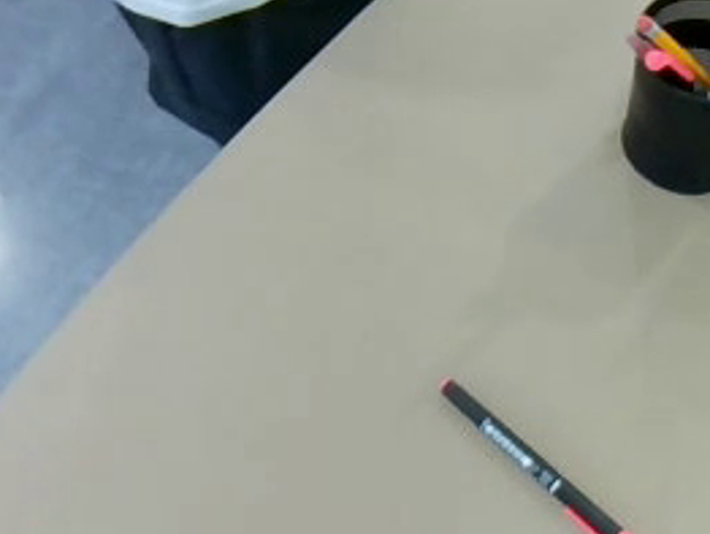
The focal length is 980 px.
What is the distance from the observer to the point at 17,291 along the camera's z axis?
1761 millimetres

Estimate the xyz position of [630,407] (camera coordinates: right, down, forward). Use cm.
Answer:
(15.2, 7.8, 52.8)

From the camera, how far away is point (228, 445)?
1.831 ft

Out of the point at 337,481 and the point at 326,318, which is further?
the point at 326,318

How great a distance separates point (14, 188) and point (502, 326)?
1.52 meters

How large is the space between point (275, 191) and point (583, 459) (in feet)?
0.85

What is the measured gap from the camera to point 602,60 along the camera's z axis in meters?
0.64

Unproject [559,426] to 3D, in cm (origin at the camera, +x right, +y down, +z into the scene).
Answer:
(11.2, 8.8, 53.1)

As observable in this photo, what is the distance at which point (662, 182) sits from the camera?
58.3 cm

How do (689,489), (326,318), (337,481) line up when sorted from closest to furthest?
(689,489) < (337,481) < (326,318)

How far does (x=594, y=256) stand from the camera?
573 mm

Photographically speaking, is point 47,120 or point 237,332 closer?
point 237,332

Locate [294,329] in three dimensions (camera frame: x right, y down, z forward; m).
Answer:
(-0.036, 0.037, 0.584)

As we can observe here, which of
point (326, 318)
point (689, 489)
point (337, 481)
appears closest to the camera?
point (689, 489)

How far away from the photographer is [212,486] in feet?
1.80

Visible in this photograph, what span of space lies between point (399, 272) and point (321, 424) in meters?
0.10

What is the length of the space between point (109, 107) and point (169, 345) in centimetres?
142.5

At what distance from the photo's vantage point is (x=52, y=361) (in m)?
0.60

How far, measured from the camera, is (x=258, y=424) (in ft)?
1.84

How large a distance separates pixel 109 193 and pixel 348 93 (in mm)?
1255

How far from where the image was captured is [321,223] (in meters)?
0.61

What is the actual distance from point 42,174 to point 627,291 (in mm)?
1535
